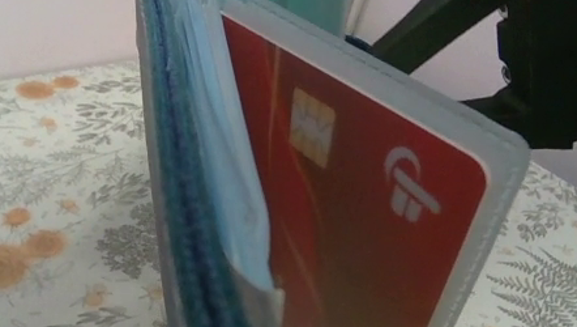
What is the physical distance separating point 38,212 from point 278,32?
0.424 metres

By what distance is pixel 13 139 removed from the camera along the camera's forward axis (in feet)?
1.702

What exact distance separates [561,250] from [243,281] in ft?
2.049

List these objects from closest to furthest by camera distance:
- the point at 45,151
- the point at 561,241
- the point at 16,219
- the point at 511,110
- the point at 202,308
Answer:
the point at 202,308 → the point at 511,110 → the point at 16,219 → the point at 45,151 → the point at 561,241

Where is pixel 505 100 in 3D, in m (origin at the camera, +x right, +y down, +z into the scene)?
(0.063, -0.018, 0.177)

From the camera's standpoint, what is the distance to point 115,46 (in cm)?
68.7

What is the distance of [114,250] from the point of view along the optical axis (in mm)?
441

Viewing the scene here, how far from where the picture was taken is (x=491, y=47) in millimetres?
833

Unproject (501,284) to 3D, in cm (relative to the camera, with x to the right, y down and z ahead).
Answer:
(19.2, 11.1, 54.2)

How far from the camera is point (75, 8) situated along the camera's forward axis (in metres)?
0.616

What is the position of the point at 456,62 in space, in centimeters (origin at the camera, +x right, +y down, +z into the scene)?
(24.1, -14.8, 87.3)

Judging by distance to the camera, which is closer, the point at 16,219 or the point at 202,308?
the point at 202,308

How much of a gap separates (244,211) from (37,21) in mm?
612

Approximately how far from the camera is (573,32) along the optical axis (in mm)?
160

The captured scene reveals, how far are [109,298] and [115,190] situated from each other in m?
0.127

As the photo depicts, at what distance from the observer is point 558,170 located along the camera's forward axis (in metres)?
0.791

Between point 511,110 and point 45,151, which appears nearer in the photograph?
point 511,110

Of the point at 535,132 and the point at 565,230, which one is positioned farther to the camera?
the point at 565,230

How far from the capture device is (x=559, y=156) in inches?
31.16

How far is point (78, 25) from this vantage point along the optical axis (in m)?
0.631

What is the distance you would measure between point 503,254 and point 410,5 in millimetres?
470

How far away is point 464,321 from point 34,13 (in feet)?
1.708

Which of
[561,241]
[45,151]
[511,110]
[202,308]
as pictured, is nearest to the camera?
[202,308]
